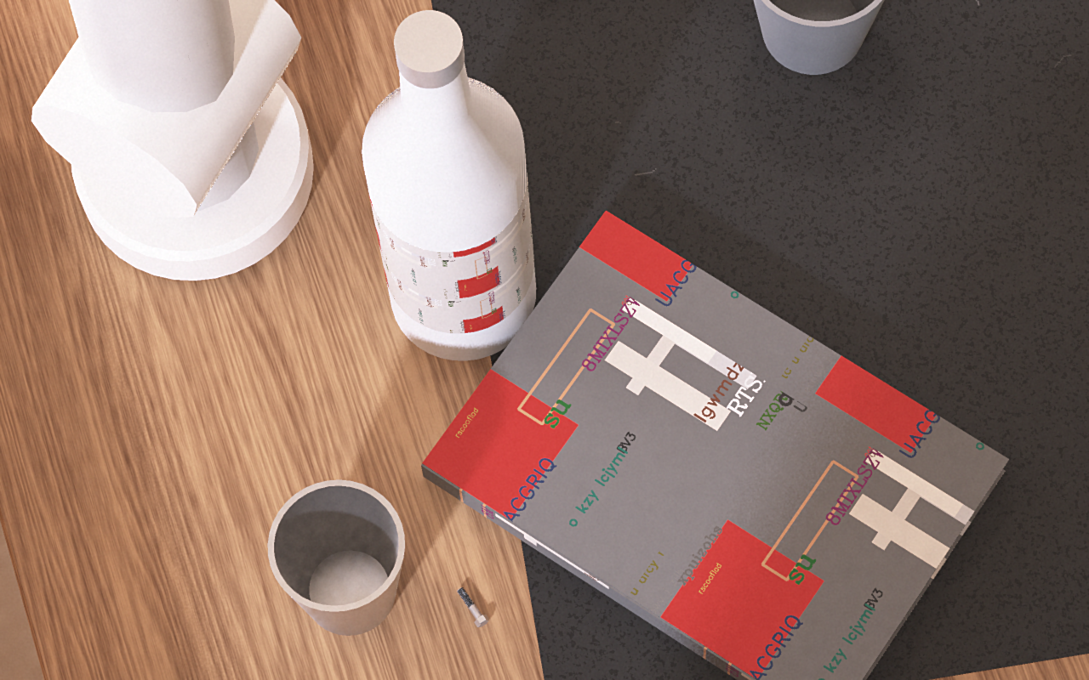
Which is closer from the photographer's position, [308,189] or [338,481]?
[338,481]

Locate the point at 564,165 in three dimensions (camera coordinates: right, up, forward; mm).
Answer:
(11, 92, 1747)

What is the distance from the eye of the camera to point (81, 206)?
1.747m

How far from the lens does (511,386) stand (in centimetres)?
168.4

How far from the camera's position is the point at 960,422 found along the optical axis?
1.691 m

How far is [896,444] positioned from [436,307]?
0.794ft

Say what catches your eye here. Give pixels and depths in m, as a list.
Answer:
- book (713,466): 1.666 m
- cup (339,554): 1.672 m

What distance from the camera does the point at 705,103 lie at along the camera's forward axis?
5.767ft

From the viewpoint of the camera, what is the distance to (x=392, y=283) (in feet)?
5.428

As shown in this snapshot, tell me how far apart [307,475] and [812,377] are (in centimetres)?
26.2

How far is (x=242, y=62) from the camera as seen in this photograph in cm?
161.3

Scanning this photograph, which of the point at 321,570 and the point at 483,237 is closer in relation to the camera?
the point at 483,237

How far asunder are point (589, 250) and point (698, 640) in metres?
0.215

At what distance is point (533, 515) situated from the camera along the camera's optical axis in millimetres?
1660

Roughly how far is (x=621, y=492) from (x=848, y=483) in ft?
0.374

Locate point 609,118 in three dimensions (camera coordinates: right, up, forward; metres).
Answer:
(0.034, 0.117, 1.756)

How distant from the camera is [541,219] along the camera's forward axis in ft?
5.699
